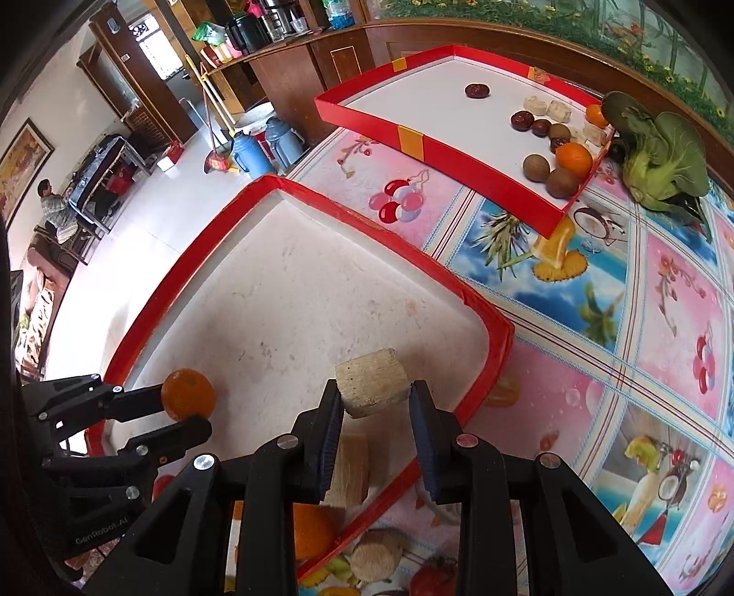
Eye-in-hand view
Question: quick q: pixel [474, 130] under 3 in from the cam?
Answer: Nope.

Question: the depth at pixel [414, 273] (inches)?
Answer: 6.3 in.

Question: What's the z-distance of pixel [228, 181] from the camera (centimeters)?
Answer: 157.8 cm.

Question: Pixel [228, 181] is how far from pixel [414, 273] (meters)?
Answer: 1.956 m.

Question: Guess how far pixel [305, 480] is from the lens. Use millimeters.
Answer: 67 mm.

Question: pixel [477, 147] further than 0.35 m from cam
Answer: Nope.

